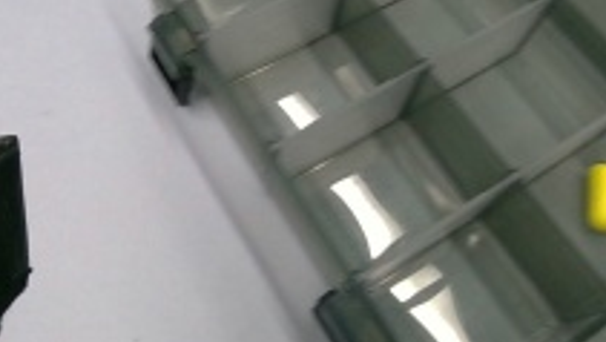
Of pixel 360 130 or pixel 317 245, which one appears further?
pixel 360 130

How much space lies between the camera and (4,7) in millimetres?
258

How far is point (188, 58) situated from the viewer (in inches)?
8.62

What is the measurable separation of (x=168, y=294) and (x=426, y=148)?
11.1 cm

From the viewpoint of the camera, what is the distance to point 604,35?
225mm

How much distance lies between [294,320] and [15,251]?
5.74 inches

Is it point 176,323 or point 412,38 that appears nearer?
point 176,323

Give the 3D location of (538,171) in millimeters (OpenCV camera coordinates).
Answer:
(80, 0, 218)

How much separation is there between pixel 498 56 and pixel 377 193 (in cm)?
7.7

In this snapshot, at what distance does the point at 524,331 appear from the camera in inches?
8.82

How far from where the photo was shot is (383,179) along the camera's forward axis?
241 millimetres

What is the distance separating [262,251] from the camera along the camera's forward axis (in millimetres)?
229

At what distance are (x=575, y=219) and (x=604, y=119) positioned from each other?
4.5 centimetres

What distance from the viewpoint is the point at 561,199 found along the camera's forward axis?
24.4 centimetres

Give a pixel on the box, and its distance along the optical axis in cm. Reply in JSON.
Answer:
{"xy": [406, 122], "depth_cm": 24.8}

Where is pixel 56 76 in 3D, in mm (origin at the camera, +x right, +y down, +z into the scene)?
(-101, -39, 248)

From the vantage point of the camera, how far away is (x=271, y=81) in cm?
25.3

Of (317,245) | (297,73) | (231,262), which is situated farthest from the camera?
(297,73)
